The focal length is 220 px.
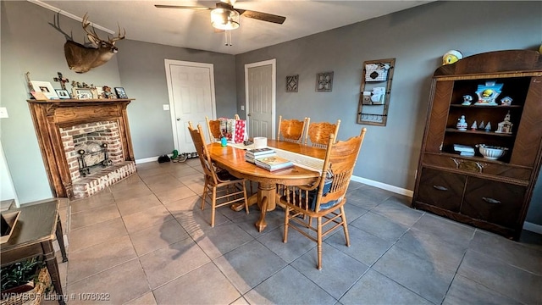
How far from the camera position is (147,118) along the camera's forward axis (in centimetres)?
436

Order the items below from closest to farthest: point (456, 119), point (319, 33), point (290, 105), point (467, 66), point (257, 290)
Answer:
point (257, 290) → point (467, 66) → point (456, 119) → point (319, 33) → point (290, 105)

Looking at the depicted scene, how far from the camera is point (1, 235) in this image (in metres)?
1.27

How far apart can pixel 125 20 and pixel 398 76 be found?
3.76 m

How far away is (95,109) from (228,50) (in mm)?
2822

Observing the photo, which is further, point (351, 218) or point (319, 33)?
point (319, 33)

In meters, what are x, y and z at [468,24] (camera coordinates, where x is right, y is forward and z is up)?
(2.05, 2.28, 1.33)

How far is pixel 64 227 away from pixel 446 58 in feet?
14.0

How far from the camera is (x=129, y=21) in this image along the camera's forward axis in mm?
3076

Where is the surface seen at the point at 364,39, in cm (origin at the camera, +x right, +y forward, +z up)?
(130, 306, 158)

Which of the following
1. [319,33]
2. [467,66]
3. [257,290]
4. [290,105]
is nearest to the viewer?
[257,290]

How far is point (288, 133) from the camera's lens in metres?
3.04

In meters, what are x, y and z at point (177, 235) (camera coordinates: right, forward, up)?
(-0.90, 2.12, -0.80)

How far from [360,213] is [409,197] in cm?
91

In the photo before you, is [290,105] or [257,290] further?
[290,105]

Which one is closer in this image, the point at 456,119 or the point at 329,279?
the point at 329,279

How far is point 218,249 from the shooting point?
191 cm

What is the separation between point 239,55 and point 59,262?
4.83 metres

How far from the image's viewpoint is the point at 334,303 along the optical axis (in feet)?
4.60

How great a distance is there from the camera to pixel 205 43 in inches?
167

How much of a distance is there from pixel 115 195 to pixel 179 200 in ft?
3.09

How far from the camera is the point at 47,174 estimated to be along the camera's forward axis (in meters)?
2.69

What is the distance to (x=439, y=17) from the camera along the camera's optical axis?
8.00ft
